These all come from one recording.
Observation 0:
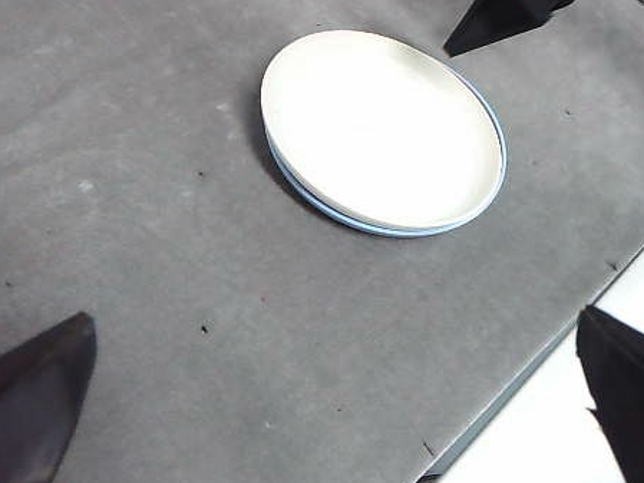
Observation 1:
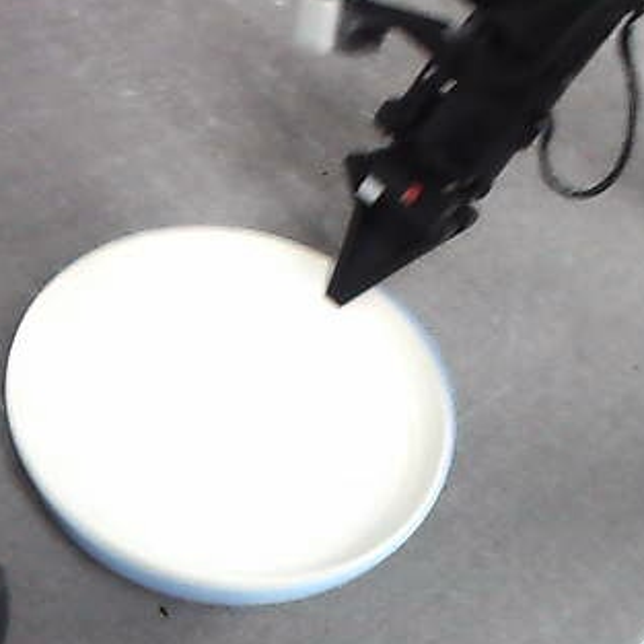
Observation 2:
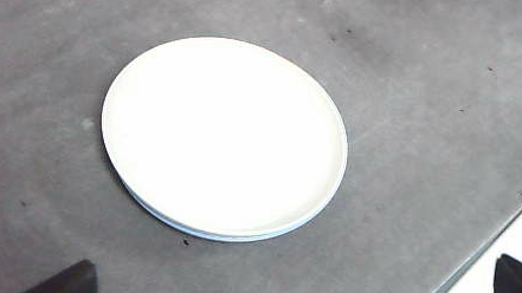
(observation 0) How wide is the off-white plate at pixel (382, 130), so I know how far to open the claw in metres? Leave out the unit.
0.20
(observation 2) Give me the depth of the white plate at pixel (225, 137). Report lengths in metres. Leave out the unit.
0.47
